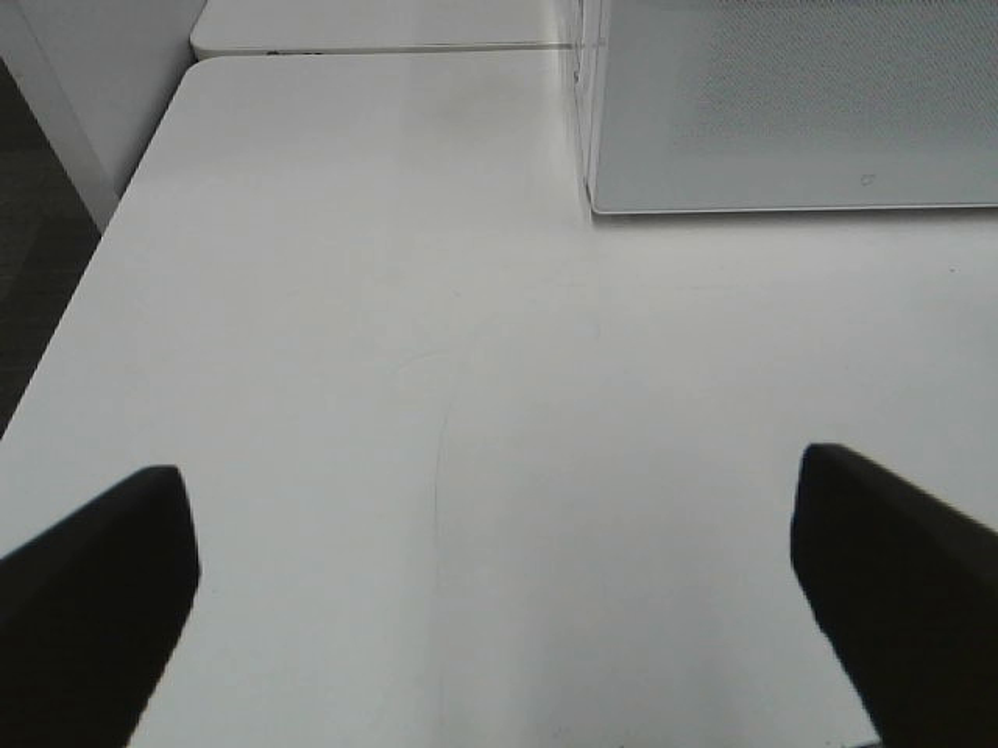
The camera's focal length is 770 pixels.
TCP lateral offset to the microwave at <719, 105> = 14.1cm to the right
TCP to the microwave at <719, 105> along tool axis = 38.6cm
